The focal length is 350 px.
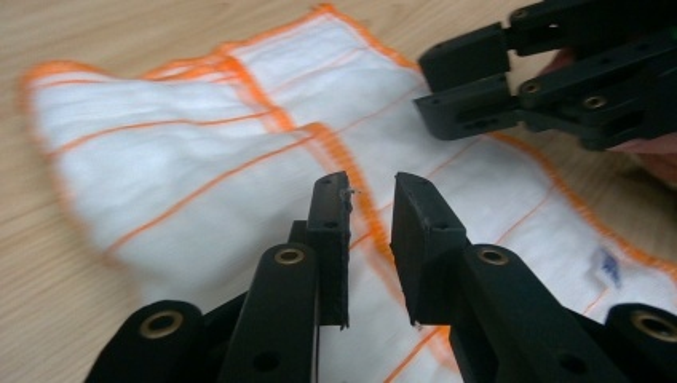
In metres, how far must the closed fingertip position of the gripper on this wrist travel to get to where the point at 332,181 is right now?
0.022

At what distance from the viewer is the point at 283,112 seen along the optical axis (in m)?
0.180

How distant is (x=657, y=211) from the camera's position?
0.613ft

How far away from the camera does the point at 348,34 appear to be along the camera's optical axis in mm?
223

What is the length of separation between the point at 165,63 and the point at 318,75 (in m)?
0.083

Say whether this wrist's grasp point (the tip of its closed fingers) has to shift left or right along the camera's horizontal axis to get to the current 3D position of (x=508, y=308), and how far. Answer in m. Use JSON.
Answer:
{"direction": "right", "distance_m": 0.018}

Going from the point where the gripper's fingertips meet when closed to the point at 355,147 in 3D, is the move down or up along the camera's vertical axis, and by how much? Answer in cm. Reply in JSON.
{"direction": "up", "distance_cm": 3.0}

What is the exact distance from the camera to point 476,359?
63mm

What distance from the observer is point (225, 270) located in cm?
12.1

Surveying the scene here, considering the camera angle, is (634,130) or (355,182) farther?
(355,182)

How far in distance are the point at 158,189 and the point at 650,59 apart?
0.175 m

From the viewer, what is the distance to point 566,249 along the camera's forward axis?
0.163 meters

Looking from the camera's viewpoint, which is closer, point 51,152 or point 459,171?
point 51,152

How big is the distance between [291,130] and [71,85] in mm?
92

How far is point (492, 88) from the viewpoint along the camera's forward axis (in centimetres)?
13.6

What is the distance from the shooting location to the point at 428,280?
75 mm

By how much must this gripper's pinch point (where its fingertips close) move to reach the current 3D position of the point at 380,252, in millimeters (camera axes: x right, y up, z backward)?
(8, -19, -34)

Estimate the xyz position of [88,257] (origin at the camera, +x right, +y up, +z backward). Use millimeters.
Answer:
(-94, -25, -129)

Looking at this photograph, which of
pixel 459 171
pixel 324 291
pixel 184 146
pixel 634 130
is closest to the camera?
pixel 324 291

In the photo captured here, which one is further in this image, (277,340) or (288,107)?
(288,107)

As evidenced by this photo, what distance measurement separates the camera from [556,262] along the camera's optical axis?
6.25 inches

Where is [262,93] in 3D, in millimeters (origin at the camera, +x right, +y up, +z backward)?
(-41, 53, -184)

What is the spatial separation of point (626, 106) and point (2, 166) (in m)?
0.232

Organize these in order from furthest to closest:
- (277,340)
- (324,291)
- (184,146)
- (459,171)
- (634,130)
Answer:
(459,171) → (184,146) → (634,130) → (324,291) → (277,340)

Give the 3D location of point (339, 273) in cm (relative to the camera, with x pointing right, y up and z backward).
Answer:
(0.0, -1.8, -7.8)

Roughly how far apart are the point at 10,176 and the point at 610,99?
22.5 centimetres

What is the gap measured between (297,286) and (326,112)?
134mm
